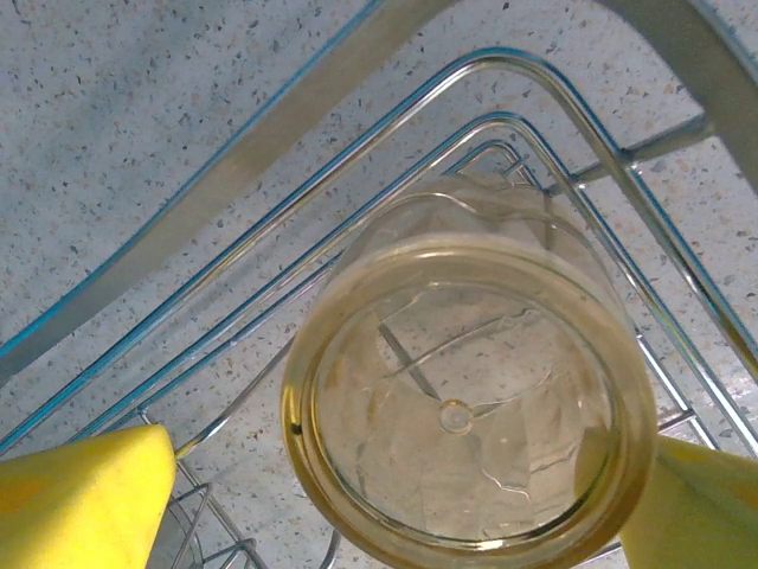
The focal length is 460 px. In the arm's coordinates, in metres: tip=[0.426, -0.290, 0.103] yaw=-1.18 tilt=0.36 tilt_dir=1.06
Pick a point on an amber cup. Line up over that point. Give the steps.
Amber cup: pixel (463, 414)
Where the gripper would land: (385, 453)
Gap right in the image: about 0.017 m
Gap up in the image: about 0.018 m
Image right, in the arm's axes = (cos(yaw), sin(yaw)) = (cos(-1.18), sin(-1.18)) = (0.381, -0.925)
Image up, in the arm's axes = (-sin(yaw), cos(yaw)) = (0.925, 0.381)
Move = gap right * image right + gap up * image up = 0.017 * (0.381, -0.925) + 0.018 * (0.925, 0.381) = (0.023, -0.009) m
Goal = tip + move = (0.426, -0.290) + (0.023, -0.009) = (0.449, -0.299) m
Length of the move = sqrt(0.023^2 + (-0.009)^2) = 0.025 m
Lined up to begin with (within 0.02 m)? 0.025 >= 0.02, so no
